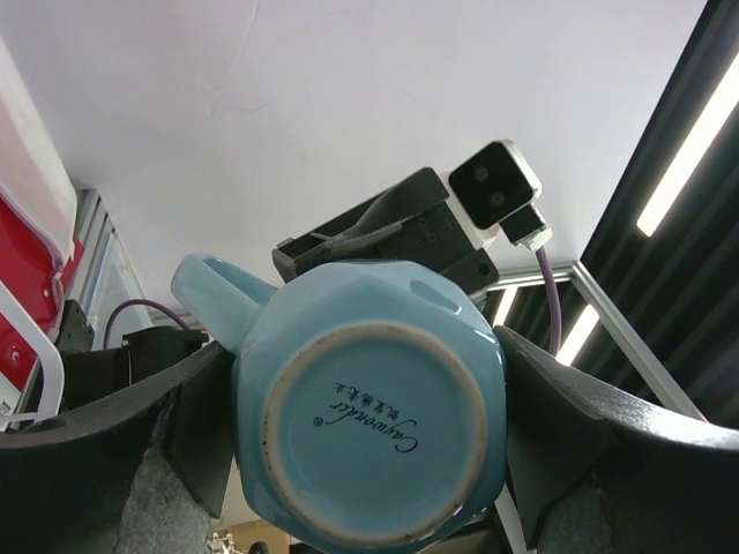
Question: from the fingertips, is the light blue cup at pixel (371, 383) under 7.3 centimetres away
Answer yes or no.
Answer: yes

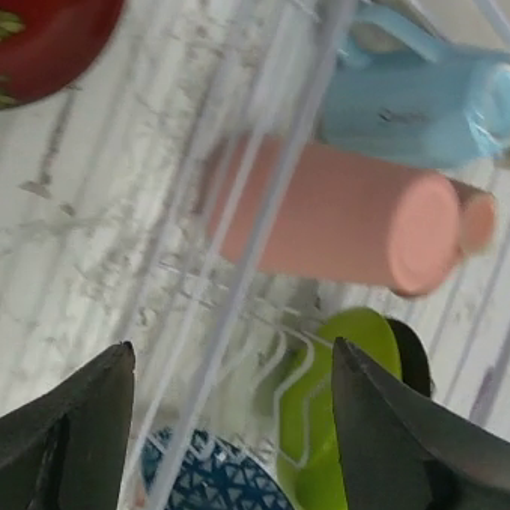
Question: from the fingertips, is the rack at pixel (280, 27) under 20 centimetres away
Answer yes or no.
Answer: no

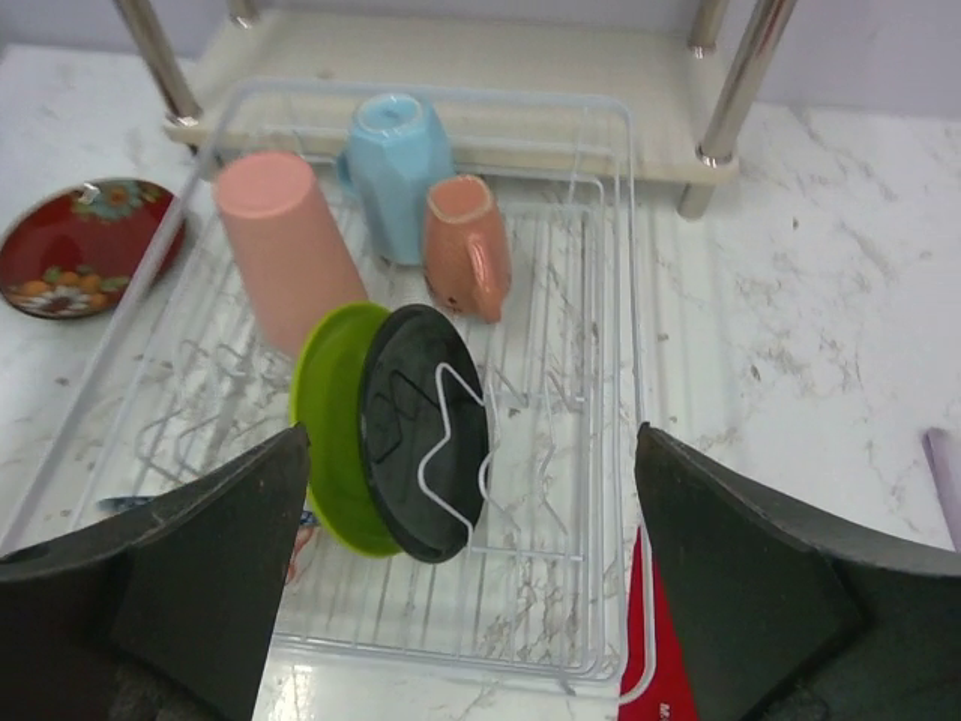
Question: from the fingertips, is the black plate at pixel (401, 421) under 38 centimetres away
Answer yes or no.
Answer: yes

